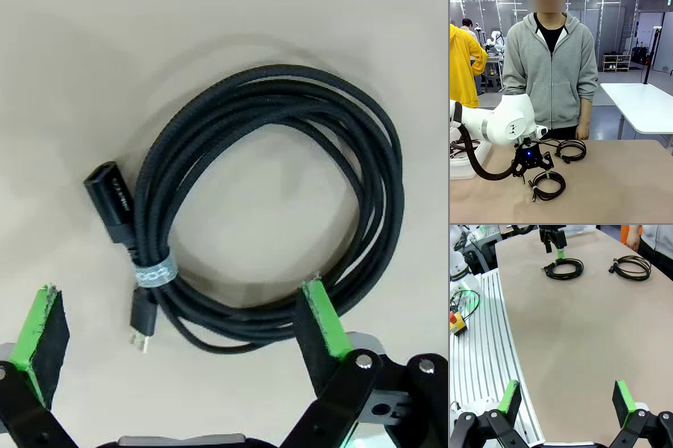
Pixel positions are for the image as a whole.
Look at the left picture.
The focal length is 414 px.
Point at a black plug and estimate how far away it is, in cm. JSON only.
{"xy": [111, 200], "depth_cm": 16.0}
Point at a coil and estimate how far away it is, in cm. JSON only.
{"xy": [384, 172], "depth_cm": 17.5}
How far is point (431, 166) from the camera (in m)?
0.19
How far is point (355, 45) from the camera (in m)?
0.16
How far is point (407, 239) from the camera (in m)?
0.21
